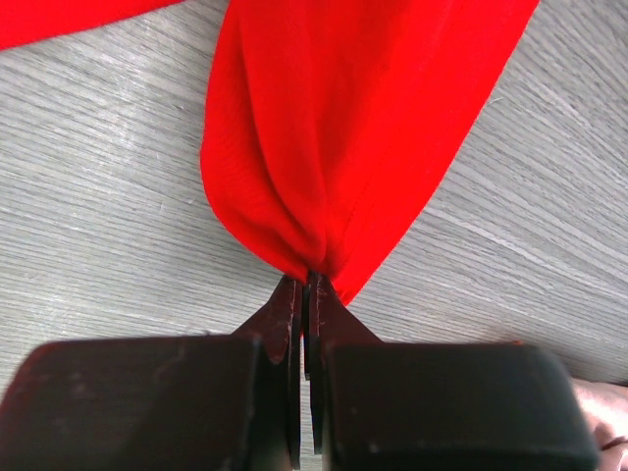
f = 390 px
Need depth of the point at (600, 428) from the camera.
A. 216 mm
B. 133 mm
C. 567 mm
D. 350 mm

A

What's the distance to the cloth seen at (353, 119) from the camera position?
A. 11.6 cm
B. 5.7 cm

A

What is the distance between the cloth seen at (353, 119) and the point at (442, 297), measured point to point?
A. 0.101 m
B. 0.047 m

A

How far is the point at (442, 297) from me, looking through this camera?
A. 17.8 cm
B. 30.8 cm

A

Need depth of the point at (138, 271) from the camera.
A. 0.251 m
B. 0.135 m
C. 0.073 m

B

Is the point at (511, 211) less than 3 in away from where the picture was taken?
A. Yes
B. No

B

